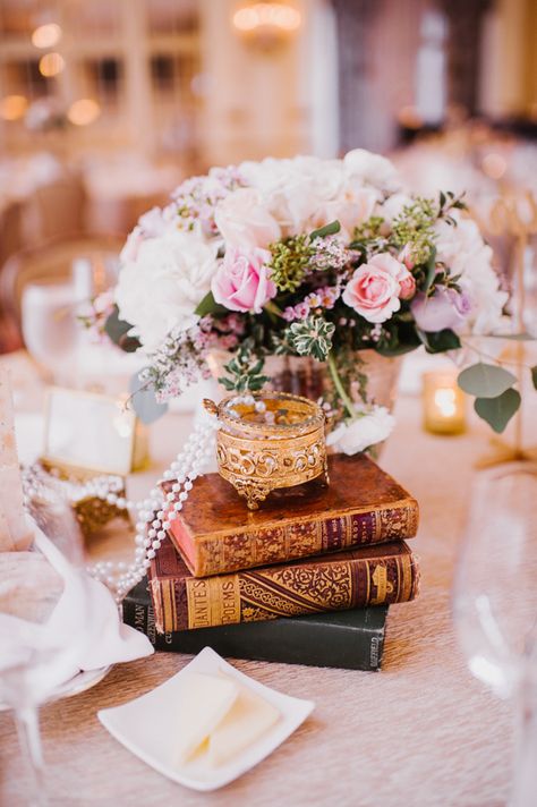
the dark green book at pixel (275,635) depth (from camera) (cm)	85.0
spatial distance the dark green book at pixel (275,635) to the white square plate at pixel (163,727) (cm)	11.5
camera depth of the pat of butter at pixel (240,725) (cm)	77.4
